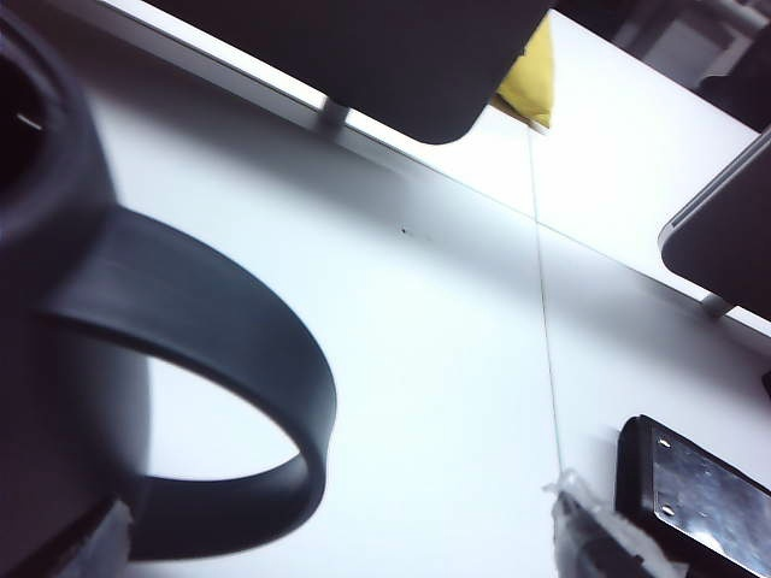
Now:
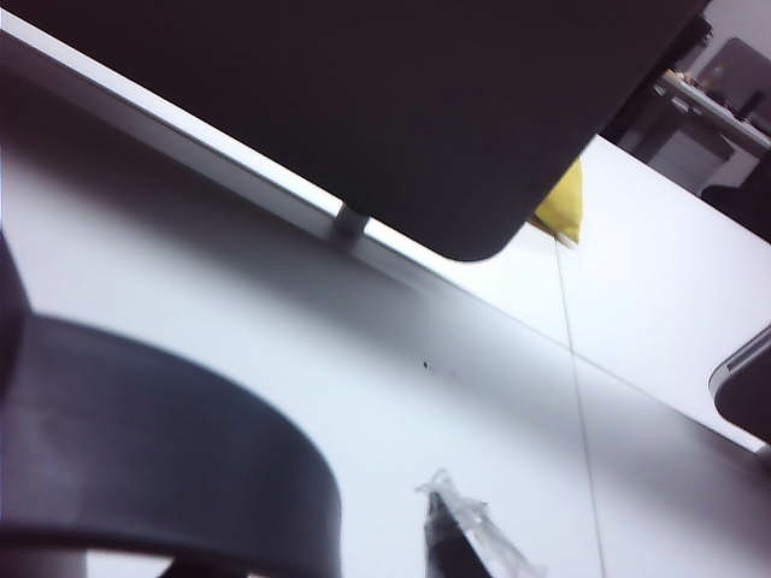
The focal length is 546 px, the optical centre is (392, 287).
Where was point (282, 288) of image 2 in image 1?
[278, 171]
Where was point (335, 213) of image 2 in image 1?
[320, 107]
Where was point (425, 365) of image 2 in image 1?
[403, 231]
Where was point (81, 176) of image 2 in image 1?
[96, 82]
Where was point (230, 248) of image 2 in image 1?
[230, 139]
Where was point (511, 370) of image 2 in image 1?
[480, 235]
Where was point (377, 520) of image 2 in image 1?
[366, 338]
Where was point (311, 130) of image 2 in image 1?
[290, 28]
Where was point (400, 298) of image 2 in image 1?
[382, 179]
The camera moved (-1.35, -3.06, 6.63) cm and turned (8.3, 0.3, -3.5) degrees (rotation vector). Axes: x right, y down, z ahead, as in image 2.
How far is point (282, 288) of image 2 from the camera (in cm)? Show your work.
Match in image 1: (278, 171)
Lens distortion: small
Corrected for the turn = (278, 171) rotated by (-8.3, -0.3, 3.5) degrees = (282, 245)
Shift in y = 245 - 288 = -43 px
Pixels from centre = 245 - 287 = -42 px
Depth = (focal length * move down - pixels from centre * move ahead) / shift = (546 * (-3.06) - (-42) * 6.63) / (-43) = (-1670.76 - (-278.46)) / (-43) = -1392.3 / (-43) = 32.4 cm
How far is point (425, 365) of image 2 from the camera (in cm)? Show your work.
Match in image 1: (403, 231)
Lens distortion: small
Corrected for the turn = (403, 231) rotated by (-8.3, -0.3, 3.5) degrees = (401, 311)
Shift in y = 311 - 365 = -54 px
Pixels from centre = 311 - 287 = 24 px
Depth = (focal length * move down - pixels from centre * move ahead) / shift = (546 * (-3.06) - 24 * 6.63) / (-54) = (-1670.76 - 159.12) / (-54) = -1829.88 / (-54) = 33.9 cm
